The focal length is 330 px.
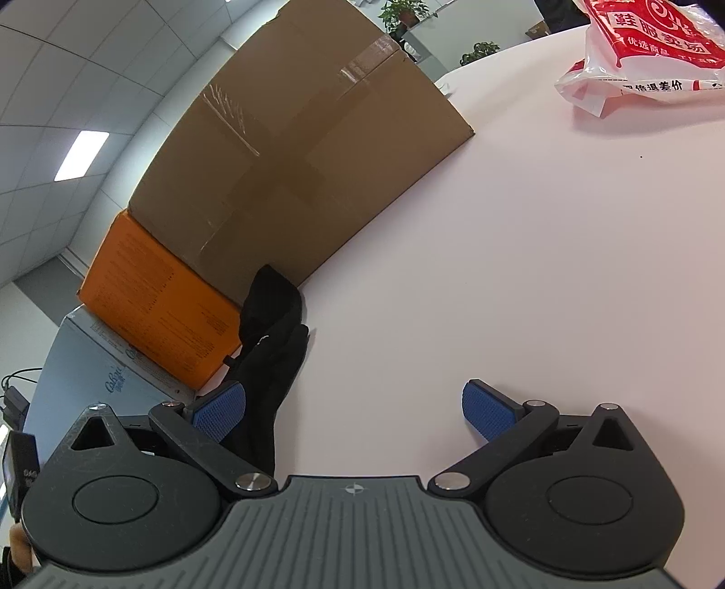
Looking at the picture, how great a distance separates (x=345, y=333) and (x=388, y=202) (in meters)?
0.21

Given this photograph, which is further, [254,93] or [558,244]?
[254,93]

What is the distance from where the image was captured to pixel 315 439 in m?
0.22

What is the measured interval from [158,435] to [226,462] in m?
0.03

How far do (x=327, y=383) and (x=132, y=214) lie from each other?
1.315 ft

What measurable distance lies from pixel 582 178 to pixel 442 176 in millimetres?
196

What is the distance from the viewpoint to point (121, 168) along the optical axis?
10.487ft

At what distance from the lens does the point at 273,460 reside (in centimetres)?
24.6

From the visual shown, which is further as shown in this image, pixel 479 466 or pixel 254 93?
pixel 254 93

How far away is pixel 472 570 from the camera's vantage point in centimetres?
3.7

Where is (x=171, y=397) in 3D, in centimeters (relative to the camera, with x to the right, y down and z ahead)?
(-32.4, 16.3, 52.1)

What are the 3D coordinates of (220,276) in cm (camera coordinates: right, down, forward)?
(-20.2, -4.3, 48.1)

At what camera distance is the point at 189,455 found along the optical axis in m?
0.07

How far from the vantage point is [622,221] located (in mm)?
136

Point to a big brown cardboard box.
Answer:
(290, 150)

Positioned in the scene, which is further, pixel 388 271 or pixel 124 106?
pixel 124 106

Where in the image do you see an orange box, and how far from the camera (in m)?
(153,308), 0.490 m

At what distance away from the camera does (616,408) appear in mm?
75

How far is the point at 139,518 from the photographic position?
0.137 ft
